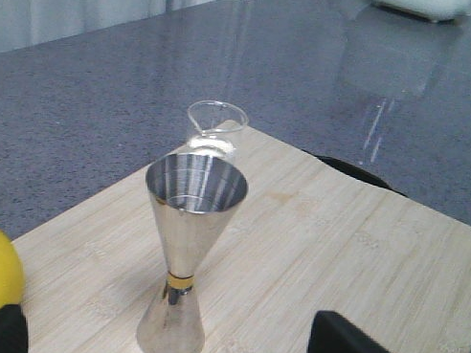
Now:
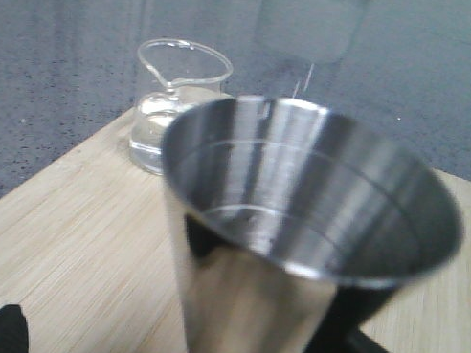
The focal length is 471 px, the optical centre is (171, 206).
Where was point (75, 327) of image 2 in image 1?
[130, 262]
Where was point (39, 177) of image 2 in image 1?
[123, 181]
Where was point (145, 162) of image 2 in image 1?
hidden
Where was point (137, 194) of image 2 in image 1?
hidden
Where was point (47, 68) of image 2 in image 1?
[141, 108]
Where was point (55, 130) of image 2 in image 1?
[139, 152]
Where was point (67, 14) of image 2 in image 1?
[162, 66]
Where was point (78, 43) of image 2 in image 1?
[166, 89]
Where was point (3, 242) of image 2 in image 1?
[98, 215]
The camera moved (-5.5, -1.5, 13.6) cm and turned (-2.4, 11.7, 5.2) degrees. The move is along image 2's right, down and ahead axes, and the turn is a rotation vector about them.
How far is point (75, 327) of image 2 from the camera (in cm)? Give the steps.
Match in image 1: (130, 262)
Lens distortion: small
With the camera's turn undone = (130, 262) rotated by (2.4, -11.7, -5.2) degrees = (35, 252)
Parallax in y = 252 − 327 = -75 px
Pixels from centre = 252 − 206 = 46 px
Depth = (focal length × move down − pixels from centre × move ahead) / parallax = (471 × (-1.5) − 46 × 13.6) / (-75) = (-706.5 − 625.6) / (-75) = -1332.1 / (-75) = 17.8 cm
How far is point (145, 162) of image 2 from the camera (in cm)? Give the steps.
Match in image 1: hidden, so can't triangulate
Depth by eye ≈ 26.7 cm
